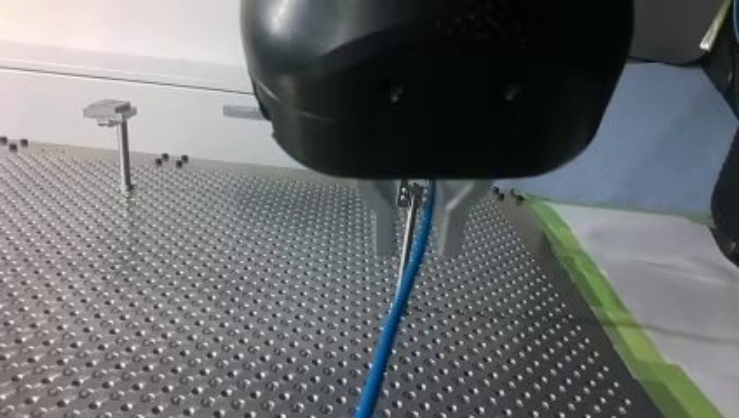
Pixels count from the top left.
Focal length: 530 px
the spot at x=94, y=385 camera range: 14.2 in
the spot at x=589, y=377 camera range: 17.1 in
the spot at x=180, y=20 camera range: 55.3 in
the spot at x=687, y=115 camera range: 44.0 in
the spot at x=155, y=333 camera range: 16.6 in
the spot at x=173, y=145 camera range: 50.6 in
